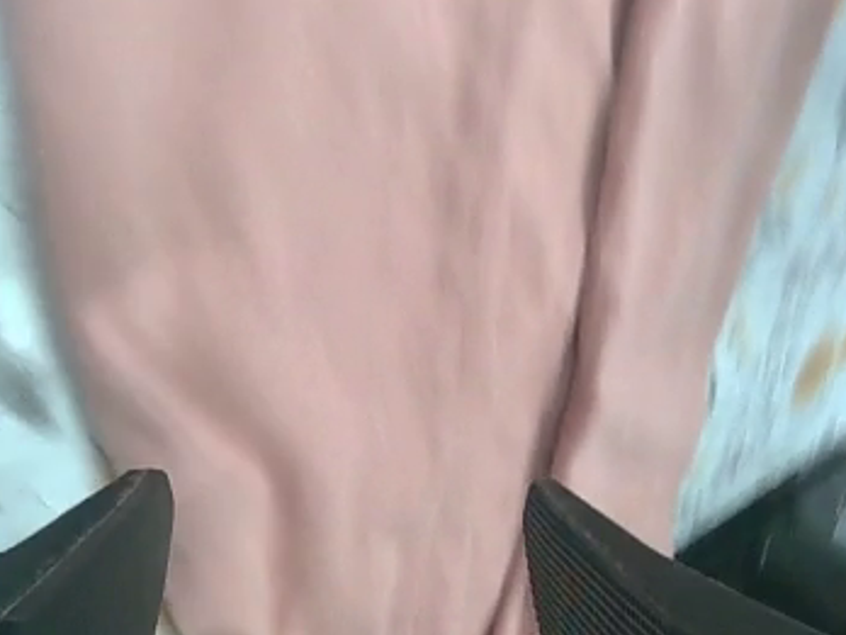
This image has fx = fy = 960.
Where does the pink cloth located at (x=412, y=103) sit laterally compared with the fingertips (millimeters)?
Just about 15 mm to the right.
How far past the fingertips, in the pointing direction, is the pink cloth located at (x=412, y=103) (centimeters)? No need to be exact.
10 cm or so.
